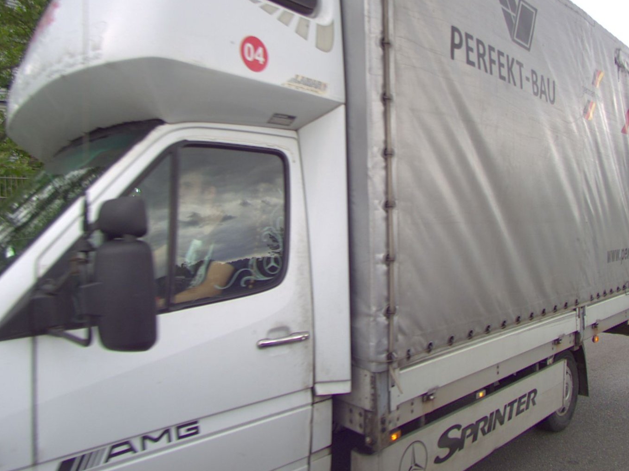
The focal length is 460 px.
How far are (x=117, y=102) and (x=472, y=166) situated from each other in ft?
5.58

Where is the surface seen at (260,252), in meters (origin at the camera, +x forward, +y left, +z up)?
(2.05, 0.24, -0.07)

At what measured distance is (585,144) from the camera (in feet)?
11.6

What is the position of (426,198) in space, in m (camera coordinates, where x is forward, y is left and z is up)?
(2.16, -0.52, 0.17)

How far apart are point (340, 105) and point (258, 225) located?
2.13 feet

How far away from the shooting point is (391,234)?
6.80 ft

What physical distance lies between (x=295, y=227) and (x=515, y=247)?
1346mm

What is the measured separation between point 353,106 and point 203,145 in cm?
67

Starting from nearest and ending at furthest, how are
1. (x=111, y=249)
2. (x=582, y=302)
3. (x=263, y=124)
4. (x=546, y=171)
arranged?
(x=111, y=249) → (x=263, y=124) → (x=546, y=171) → (x=582, y=302)

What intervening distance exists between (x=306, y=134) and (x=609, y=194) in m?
3.05

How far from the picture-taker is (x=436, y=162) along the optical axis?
7.31 ft

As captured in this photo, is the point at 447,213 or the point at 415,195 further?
the point at 447,213

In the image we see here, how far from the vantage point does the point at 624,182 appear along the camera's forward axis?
13.8 feet

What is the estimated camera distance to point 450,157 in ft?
7.11

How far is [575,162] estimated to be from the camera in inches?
130

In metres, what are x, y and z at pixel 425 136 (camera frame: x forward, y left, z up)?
(2.16, -0.51, 0.44)

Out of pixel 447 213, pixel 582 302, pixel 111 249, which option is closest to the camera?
pixel 111 249

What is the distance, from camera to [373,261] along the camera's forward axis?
7.06 feet

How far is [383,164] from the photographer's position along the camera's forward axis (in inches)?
81.3

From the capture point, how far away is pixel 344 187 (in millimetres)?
2078

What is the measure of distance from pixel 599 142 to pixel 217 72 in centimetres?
341

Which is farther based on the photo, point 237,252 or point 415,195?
point 415,195

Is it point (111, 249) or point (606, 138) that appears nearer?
point (111, 249)
